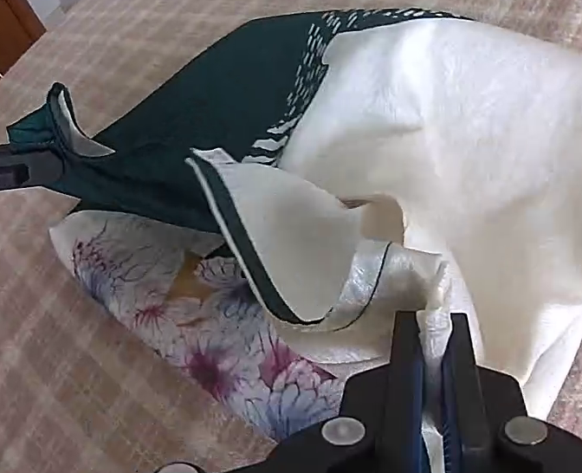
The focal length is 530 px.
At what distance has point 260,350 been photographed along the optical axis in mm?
196

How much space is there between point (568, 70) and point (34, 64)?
22.41 inches

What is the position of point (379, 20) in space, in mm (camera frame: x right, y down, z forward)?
(40, -105, 243)

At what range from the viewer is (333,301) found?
0.452ft

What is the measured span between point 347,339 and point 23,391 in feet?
0.73

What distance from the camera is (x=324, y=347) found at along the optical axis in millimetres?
139

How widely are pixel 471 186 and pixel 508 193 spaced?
15 mm

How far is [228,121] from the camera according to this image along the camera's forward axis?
27.9 cm

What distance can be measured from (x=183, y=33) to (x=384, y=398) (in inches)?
15.54

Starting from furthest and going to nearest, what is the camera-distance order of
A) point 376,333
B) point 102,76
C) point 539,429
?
point 102,76 > point 376,333 > point 539,429

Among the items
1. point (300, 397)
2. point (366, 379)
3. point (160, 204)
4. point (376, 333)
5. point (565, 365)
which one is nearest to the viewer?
point (366, 379)

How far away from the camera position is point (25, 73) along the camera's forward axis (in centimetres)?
55.3

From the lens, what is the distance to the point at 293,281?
0.15 meters

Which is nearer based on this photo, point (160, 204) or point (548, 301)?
point (548, 301)

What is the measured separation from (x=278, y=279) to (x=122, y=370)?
134mm

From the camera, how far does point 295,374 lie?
18.5 centimetres

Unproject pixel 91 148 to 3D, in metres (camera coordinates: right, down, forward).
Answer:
(-0.105, -0.042, 0.261)

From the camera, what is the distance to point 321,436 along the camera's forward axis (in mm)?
82

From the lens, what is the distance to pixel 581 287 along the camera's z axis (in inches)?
6.23

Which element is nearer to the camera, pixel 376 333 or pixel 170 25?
pixel 376 333

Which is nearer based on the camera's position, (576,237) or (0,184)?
(576,237)

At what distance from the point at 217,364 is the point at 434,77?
0.495ft

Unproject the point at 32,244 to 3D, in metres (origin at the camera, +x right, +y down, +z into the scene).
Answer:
(-0.179, 0.009, 0.336)
